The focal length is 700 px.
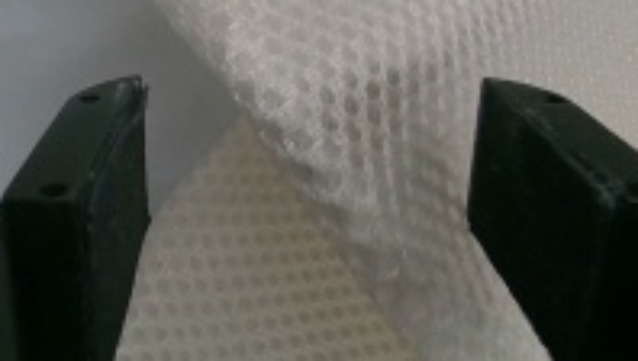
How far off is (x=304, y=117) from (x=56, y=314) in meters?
0.049

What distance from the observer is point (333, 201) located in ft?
0.364

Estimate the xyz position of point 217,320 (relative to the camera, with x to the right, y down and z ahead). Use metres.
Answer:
(-0.017, 0.024, 0.120)

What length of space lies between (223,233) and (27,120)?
4.9 cm

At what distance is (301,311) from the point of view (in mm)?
129

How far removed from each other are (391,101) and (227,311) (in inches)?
1.80

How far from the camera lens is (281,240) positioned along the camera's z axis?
134 mm

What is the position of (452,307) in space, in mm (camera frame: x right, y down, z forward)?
(22, 21, 121)

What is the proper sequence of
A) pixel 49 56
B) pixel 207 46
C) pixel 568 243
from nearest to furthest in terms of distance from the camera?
pixel 568 243
pixel 207 46
pixel 49 56

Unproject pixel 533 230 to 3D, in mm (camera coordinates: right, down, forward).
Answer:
(26, 6, 91)

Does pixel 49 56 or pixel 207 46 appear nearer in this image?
pixel 207 46

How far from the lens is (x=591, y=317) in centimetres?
8.1

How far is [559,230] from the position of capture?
0.086 metres

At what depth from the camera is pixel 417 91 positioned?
129 millimetres

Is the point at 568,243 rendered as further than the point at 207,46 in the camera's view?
No

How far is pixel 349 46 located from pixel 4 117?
72 mm

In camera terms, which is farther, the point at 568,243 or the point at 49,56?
the point at 49,56

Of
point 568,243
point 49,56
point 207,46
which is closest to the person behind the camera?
point 568,243

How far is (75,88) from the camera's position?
0.478ft

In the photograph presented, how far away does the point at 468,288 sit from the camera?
0.124 m

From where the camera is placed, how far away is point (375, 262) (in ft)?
0.376

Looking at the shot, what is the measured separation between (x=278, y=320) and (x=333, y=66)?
0.046 meters

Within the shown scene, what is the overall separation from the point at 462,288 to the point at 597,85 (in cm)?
9.1
